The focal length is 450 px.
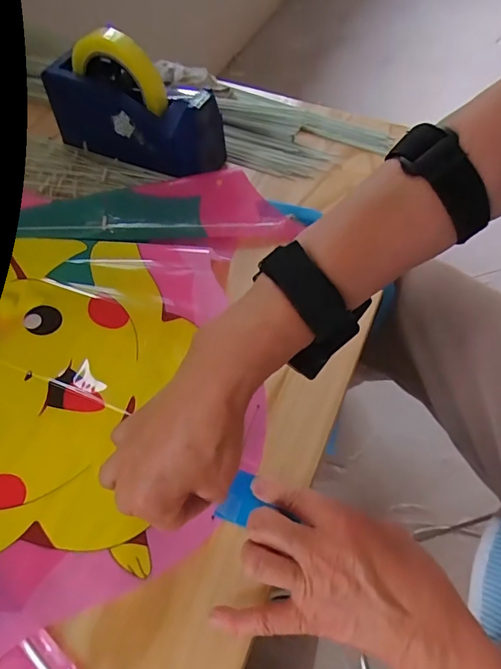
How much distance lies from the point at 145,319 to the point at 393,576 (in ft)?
0.980

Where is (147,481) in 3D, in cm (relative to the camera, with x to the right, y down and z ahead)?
(-5.9, 8.4, 25.8)

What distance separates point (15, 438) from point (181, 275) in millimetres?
201

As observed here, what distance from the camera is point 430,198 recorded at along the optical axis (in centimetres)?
23.0

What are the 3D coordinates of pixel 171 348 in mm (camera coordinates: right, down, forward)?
(-75, 13, 425)

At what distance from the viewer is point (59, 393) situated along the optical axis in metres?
0.398

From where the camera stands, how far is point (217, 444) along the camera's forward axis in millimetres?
253

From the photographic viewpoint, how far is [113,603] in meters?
0.319

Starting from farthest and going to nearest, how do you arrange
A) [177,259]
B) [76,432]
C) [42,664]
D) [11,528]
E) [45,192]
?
[45,192]
[177,259]
[76,432]
[11,528]
[42,664]

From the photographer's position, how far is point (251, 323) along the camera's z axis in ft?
0.798

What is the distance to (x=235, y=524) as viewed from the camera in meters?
0.348

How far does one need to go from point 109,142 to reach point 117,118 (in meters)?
0.037

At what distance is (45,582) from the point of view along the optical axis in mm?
324

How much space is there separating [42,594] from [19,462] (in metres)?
0.103

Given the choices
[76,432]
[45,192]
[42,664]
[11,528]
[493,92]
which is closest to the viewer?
[493,92]

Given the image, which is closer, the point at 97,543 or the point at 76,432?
the point at 97,543

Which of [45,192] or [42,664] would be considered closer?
[42,664]

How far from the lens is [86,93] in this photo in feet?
1.619

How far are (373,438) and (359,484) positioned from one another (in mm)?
104

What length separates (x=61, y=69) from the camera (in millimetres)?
496

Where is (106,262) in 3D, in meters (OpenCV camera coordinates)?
(-0.140, -0.069, 0.434)

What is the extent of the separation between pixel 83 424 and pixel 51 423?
0.028 meters

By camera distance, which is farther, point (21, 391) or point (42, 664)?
point (21, 391)
